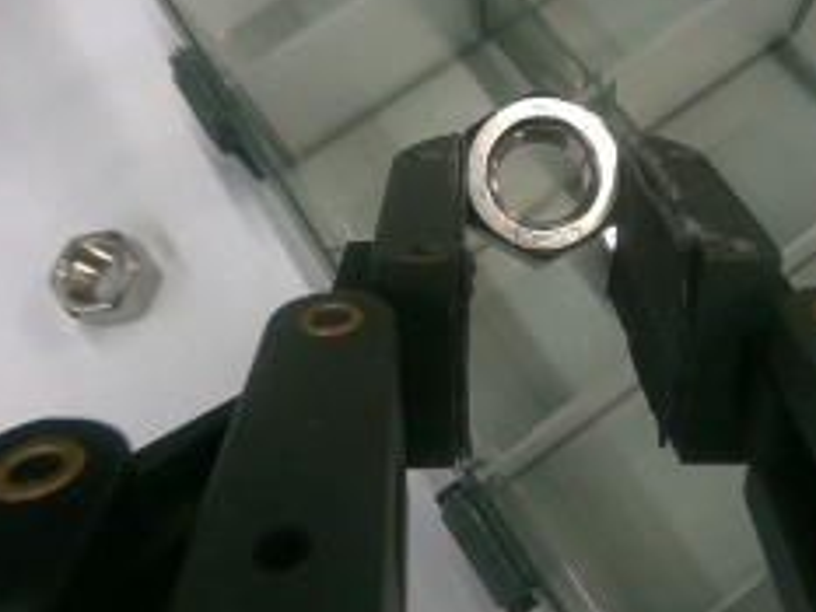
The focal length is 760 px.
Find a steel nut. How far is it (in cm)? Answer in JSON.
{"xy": [106, 274], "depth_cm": 18.2}
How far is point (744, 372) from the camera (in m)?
0.077
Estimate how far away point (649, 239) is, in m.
0.088
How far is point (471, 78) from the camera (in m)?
0.203
